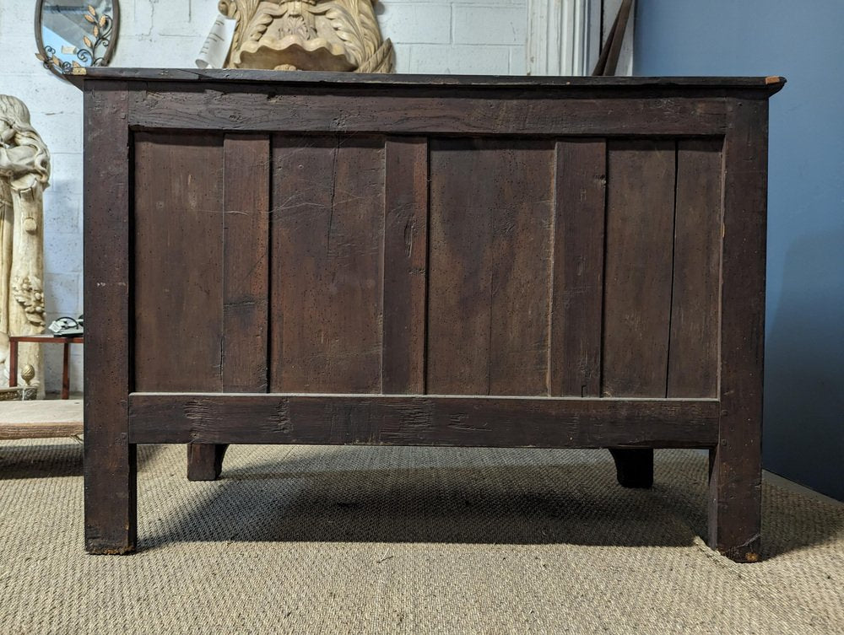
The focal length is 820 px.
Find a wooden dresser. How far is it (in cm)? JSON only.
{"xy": [422, 271], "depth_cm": 144.0}
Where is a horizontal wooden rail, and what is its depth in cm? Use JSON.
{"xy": [424, 114], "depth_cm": 143.5}
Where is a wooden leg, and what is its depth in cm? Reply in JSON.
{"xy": [734, 503], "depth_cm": 142.5}
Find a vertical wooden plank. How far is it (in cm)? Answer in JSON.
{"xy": [107, 325], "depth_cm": 141.7}
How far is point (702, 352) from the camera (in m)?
1.437
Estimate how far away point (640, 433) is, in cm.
143.2
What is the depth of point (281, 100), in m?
1.432
